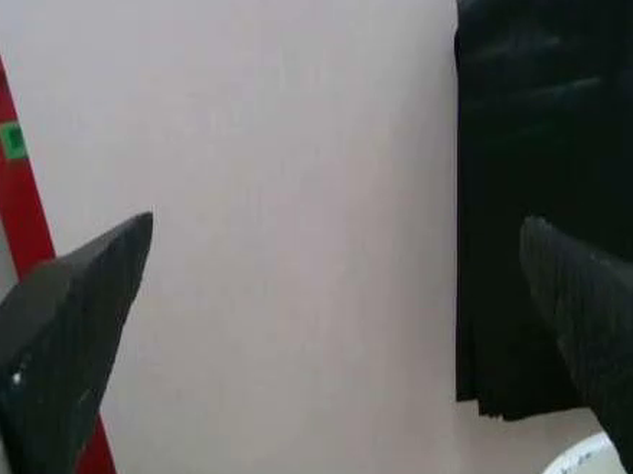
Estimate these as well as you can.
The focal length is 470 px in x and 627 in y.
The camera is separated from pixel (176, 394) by 572 mm.
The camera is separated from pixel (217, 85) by 481 mm.
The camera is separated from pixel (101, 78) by 483 mm.
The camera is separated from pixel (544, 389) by 478 mm.
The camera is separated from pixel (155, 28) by 469 mm.
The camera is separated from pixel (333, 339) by 545 mm.
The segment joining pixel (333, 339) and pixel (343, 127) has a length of 184 mm.
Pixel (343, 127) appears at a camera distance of 487 mm.
